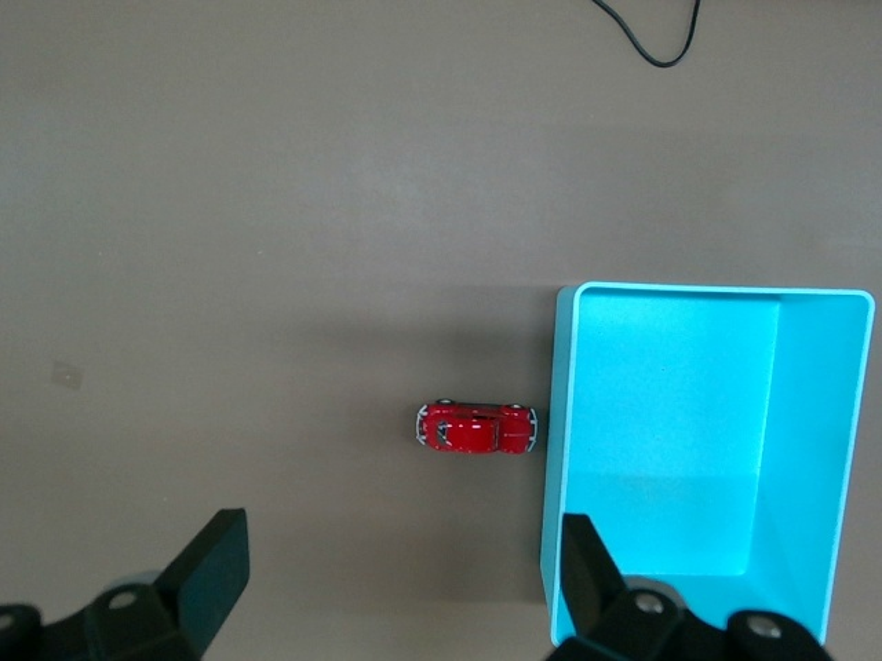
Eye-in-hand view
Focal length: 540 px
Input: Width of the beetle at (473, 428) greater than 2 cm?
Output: yes
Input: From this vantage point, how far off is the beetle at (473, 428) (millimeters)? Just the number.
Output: 484
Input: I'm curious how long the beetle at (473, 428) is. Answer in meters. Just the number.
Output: 0.115
